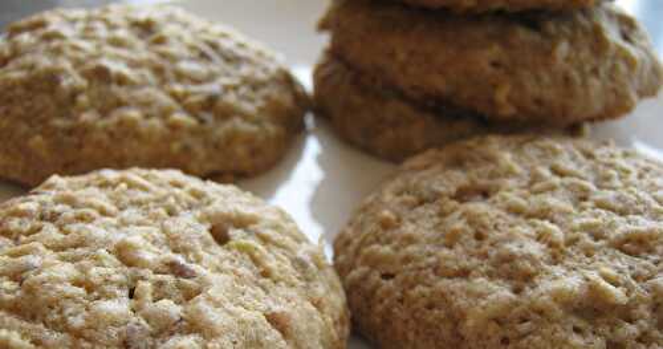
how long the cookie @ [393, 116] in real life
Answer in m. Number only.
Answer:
0.063
